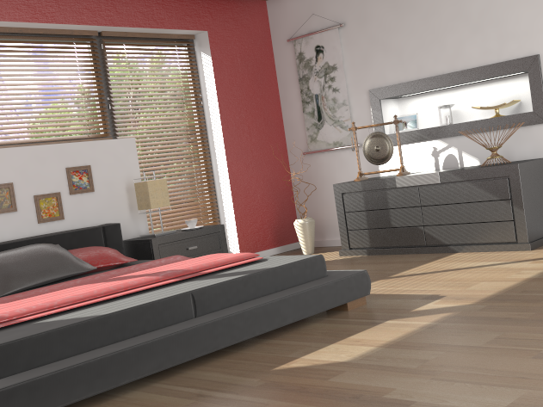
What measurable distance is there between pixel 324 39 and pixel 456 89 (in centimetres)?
134

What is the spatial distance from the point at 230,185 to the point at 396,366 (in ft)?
13.8

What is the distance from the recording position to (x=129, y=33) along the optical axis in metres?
6.45

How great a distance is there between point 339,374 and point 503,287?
1.52 meters

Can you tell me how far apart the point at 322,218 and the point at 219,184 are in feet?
3.39

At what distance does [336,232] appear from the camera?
7.14 meters

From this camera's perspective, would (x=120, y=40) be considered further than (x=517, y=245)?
Yes

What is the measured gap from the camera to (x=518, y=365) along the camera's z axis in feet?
8.68

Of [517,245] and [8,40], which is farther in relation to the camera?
[8,40]

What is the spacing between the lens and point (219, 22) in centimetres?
695

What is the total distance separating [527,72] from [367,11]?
5.02 feet

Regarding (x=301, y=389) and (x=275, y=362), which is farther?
(x=275, y=362)

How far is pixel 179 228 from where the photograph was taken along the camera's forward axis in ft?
22.2

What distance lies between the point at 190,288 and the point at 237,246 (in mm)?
3366

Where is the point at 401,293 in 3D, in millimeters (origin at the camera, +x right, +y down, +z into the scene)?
(739, 514, 4305)

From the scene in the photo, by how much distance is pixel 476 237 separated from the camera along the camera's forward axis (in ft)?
17.9

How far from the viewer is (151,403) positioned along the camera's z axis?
2.92 m

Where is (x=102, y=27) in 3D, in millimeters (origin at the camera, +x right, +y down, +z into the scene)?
(-1329, -1396, 6130)

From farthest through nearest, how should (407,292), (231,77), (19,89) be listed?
1. (231,77)
2. (19,89)
3. (407,292)

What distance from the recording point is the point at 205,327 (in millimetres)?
3347

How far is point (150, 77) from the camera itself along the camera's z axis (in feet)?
21.7

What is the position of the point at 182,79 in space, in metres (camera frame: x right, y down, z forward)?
(-0.80, -1.11, 6.91)

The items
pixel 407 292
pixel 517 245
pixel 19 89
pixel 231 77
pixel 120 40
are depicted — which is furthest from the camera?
pixel 231 77
